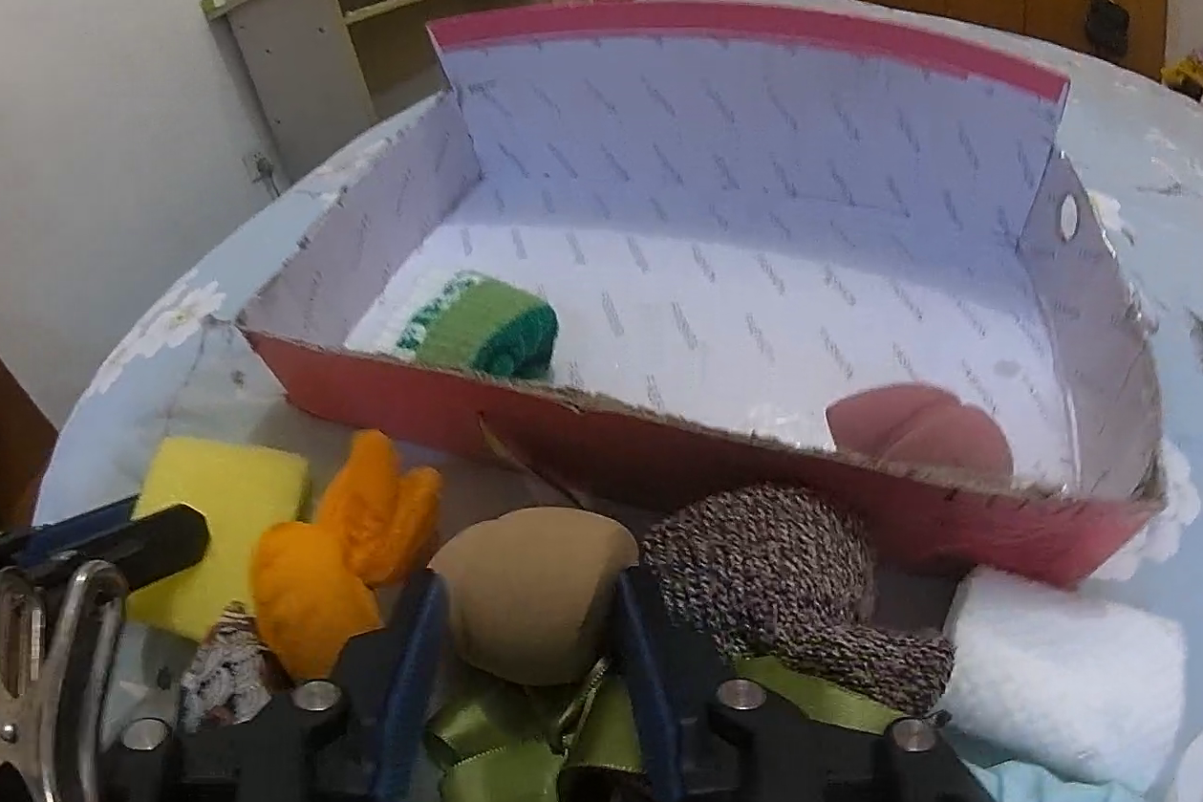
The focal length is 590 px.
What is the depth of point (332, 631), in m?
0.112
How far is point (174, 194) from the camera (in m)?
1.151
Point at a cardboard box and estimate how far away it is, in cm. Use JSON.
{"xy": [762, 216], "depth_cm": 22.5}
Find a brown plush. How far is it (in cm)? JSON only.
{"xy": [529, 578], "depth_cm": 10.6}
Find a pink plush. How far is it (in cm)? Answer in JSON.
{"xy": [912, 423], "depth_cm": 11.8}
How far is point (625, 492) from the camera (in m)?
0.155
